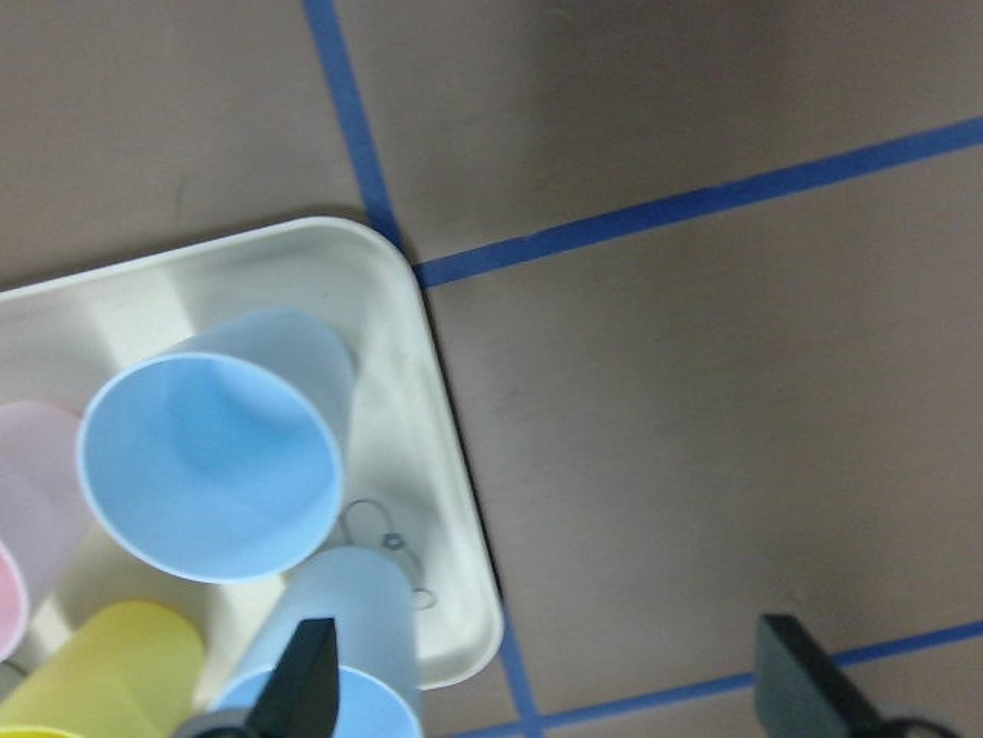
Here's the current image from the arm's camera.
The lateral move that lines the hand up with the cup at [209, 445] is 120 millimetres left.
The image puts the cup at [209, 445] at a depth of 268 millimetres.
The up/down move of the end effector in its own frame that lines it up with the cup at [209, 445] is 19 millimetres up.
